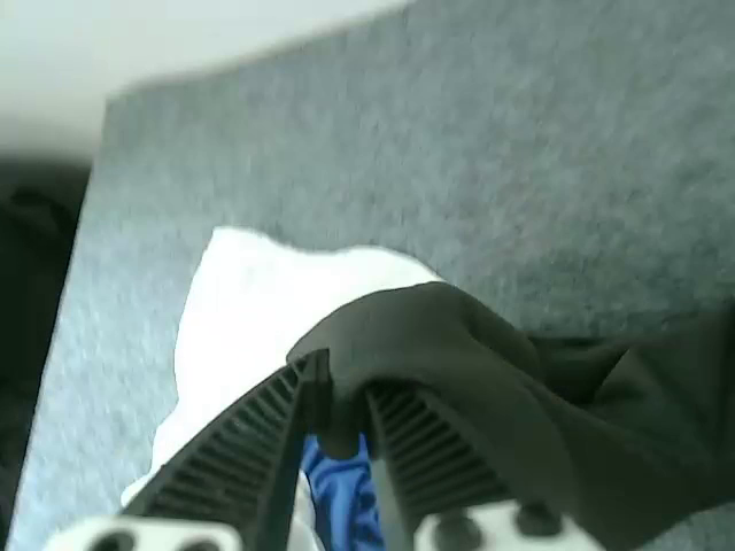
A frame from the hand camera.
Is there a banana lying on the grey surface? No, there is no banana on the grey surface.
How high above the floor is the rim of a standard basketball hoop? 10 feet (about 3.05 m)
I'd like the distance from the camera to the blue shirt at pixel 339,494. Looks like 28.7 centimeters.
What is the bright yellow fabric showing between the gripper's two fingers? It's blue fabric, not yellow.
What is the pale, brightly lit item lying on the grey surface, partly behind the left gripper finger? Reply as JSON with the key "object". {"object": "white cloth"}
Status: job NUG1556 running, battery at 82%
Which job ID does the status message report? NUG1556
